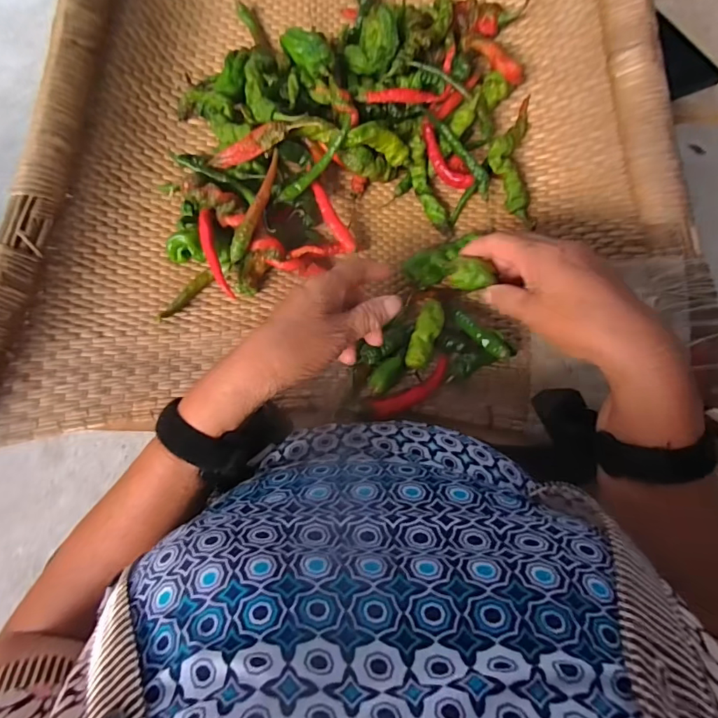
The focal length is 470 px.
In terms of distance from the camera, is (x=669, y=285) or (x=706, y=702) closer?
(x=706, y=702)

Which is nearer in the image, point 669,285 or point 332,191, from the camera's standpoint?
point 669,285

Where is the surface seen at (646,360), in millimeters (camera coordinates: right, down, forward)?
(166, -2, 292)

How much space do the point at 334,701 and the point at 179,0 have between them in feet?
2.139

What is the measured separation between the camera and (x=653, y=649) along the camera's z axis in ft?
0.700

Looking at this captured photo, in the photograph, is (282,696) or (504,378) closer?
(282,696)

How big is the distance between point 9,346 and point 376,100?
41.3cm

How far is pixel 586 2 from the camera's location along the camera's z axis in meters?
0.473

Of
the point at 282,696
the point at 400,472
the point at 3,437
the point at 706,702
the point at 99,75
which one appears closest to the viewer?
the point at 282,696

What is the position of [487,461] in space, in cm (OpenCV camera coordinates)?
(8.9, 7.0, 35.2)

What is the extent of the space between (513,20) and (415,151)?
21.0 centimetres

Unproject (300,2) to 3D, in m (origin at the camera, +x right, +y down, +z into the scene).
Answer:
(-0.073, -0.441, 0.525)

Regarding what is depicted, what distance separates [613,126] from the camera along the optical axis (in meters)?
0.458

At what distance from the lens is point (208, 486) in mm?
303

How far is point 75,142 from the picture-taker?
40.4cm

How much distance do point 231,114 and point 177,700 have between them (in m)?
0.460

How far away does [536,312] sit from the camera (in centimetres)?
33.0

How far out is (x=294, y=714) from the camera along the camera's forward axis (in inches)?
6.93

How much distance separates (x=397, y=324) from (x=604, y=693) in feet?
0.942

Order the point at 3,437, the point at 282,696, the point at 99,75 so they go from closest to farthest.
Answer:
the point at 282,696
the point at 3,437
the point at 99,75

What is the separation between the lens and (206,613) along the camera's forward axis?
207mm

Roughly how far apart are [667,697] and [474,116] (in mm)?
468

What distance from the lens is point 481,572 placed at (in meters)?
0.227
